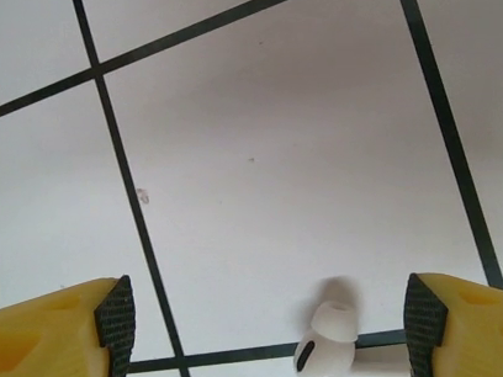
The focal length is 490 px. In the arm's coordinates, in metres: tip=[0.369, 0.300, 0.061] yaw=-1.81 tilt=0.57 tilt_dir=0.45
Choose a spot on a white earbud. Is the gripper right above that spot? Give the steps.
White earbud: pixel (324, 356)
Going straight down, the gripper lands at: (331, 237)
Offset right in the picture ≈ -0.002 m
Offset up in the picture ≈ -0.035 m
Picture right, in the arm's axes = (cos(yaw), sin(yaw)) = (cos(-1.81), sin(-1.81)) = (-0.237, -0.972)
Picture up, in the arm's axes = (-sin(yaw), cos(yaw)) = (0.972, -0.237)
Move = offset right × picture right + offset up × picture up = -0.002 × (-0.237, -0.972) + (-0.035) × (0.972, -0.237) = (-0.034, 0.010) m
Goal = tip + move = (0.369, 0.300) + (-0.034, 0.010) = (0.335, 0.310) m
Distance to move = √((-0.034)² + 0.010²) = 0.035 m
Lined up (within 0.02 m)? 0.035 ≥ 0.02, so no
